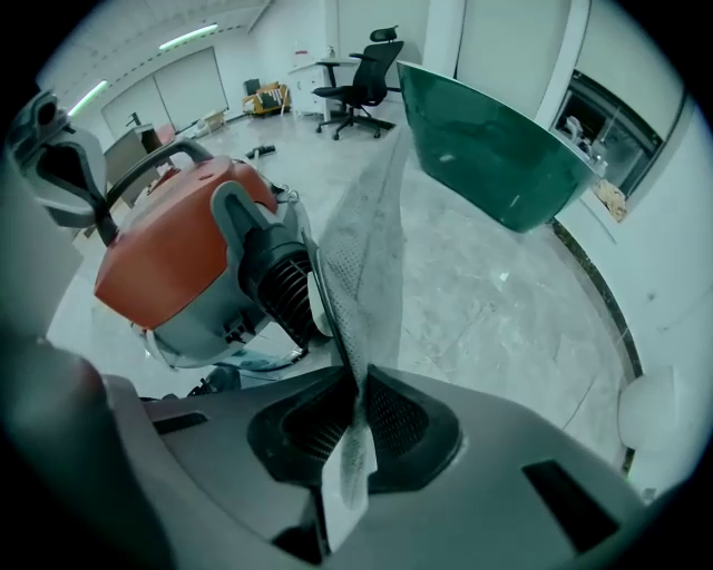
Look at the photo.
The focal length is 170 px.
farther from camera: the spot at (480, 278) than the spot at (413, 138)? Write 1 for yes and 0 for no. 0
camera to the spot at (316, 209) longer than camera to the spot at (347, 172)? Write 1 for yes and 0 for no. 0
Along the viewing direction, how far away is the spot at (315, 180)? roughly 85.7 cm
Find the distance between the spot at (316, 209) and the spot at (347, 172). roughly 40.2 cm
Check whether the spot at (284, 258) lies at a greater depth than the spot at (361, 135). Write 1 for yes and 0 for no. 0
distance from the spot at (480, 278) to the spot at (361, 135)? roughly 165.9 cm
